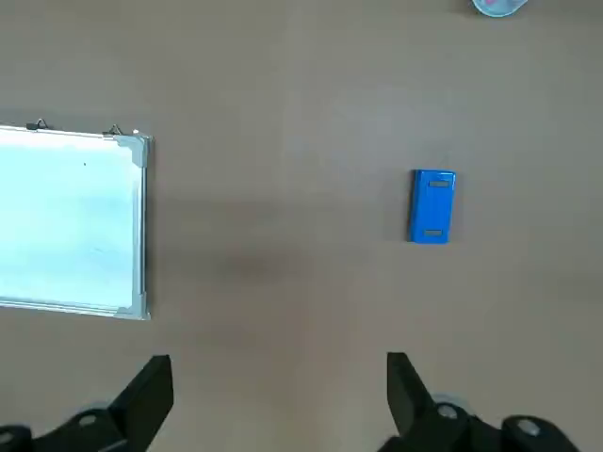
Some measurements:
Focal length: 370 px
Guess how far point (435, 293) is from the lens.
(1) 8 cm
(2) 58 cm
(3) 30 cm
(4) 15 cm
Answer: (2) 58 cm
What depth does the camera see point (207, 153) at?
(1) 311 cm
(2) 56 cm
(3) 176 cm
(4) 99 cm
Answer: (2) 56 cm
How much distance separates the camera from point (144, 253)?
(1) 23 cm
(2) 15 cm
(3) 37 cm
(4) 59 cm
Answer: (4) 59 cm
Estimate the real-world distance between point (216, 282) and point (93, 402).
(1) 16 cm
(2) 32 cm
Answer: (2) 32 cm
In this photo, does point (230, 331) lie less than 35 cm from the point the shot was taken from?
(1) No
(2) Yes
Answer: (1) No
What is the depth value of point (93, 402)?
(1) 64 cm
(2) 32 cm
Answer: (1) 64 cm
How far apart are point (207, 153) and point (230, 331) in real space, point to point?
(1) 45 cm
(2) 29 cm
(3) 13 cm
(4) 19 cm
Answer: (2) 29 cm
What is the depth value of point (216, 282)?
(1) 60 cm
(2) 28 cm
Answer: (1) 60 cm
